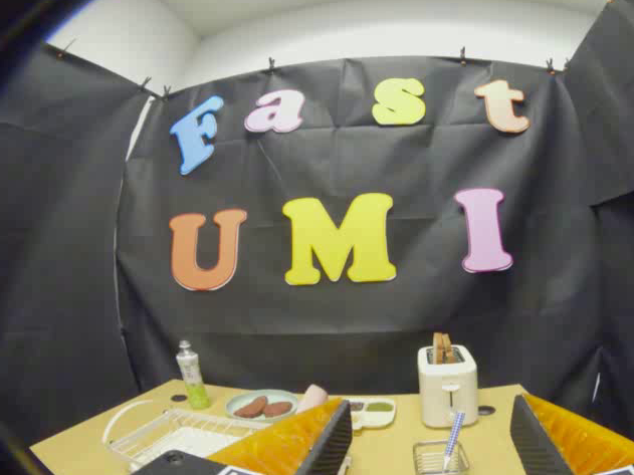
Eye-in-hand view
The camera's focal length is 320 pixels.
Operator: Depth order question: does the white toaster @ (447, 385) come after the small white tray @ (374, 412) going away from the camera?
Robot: No.
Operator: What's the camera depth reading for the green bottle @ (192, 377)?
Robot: 28.8 in.
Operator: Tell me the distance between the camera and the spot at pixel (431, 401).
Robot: 21.8 in.
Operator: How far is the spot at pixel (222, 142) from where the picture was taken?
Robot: 46.6 in.
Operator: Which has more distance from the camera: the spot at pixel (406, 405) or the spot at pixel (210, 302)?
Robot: The spot at pixel (210, 302).
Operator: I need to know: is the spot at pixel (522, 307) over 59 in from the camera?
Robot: No.
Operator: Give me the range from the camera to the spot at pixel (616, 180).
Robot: 25.5 in.
